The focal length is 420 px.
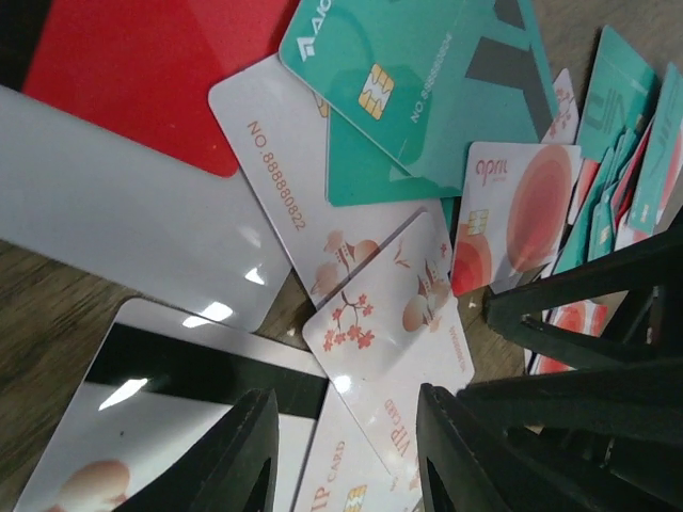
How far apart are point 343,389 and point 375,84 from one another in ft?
0.280

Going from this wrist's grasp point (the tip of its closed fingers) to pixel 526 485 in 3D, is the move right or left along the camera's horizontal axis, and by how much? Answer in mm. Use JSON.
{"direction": "right", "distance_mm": 23}

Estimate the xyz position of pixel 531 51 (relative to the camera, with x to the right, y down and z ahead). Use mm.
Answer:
(65, -73, 145)

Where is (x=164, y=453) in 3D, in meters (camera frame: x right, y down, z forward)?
(-0.041, 0.044, 0.094)

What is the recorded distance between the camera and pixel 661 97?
0.225 meters

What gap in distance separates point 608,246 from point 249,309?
0.218 metres

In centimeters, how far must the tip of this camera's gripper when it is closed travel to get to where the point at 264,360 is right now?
2.5

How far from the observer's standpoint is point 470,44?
0.122 m

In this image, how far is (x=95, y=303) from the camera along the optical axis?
7.7cm

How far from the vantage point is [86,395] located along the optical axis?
3.15 inches

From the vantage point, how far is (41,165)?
0.219ft

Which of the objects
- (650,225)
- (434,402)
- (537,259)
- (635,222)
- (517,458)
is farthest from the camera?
(650,225)

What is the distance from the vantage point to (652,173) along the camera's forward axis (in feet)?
0.790

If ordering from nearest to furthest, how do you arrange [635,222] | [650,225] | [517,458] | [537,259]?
[517,458] → [537,259] → [635,222] → [650,225]

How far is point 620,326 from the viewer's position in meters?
0.307

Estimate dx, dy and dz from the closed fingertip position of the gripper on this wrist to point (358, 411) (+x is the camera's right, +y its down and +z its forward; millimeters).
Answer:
(3, 13, 37)

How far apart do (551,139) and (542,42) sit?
37 mm

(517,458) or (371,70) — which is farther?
(371,70)

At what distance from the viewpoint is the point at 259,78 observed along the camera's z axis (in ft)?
0.279

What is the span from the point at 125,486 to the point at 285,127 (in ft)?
0.281

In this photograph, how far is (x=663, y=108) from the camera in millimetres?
231

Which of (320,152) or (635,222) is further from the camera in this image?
(635,222)

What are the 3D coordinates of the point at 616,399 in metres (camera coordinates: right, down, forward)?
(0.060, 0.031, 0.092)

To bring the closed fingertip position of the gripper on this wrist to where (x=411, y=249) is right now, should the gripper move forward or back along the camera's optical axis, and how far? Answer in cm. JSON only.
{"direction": "forward", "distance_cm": 3.4}

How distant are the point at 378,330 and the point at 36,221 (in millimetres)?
90

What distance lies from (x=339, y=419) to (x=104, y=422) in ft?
0.221

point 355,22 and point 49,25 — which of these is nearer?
point 49,25
